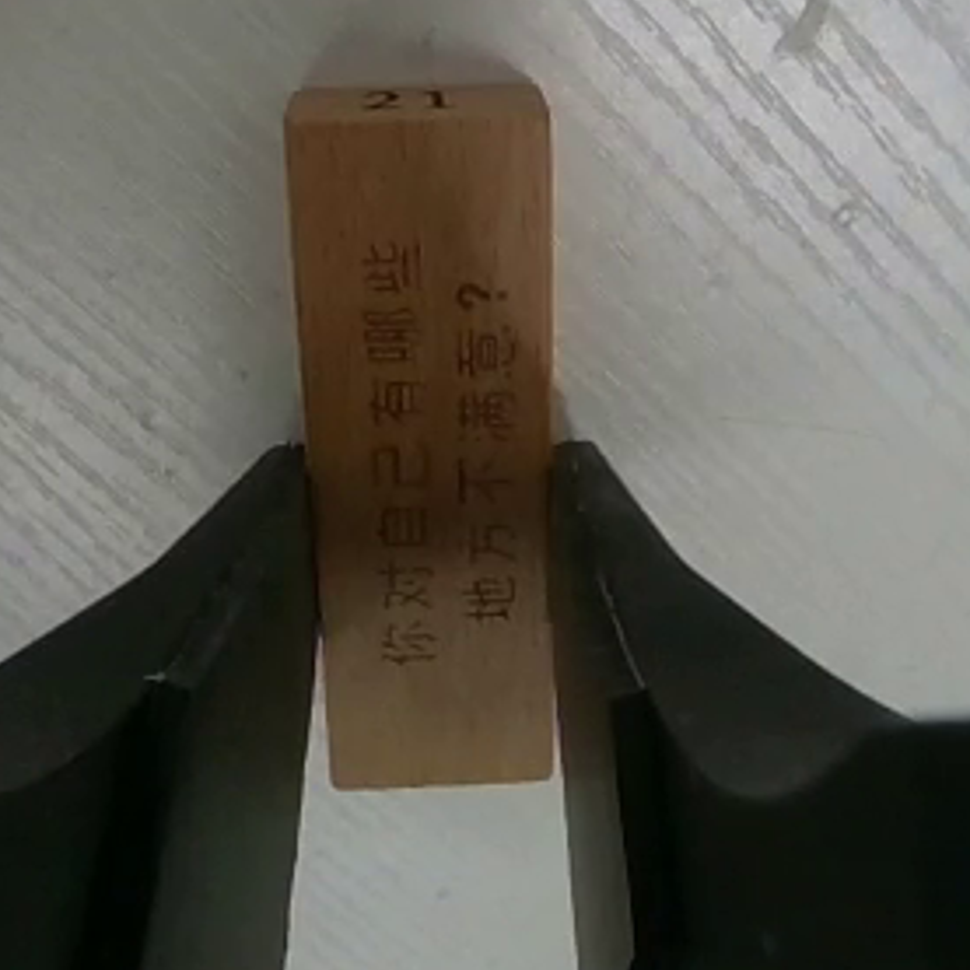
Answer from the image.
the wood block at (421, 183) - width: 23 mm
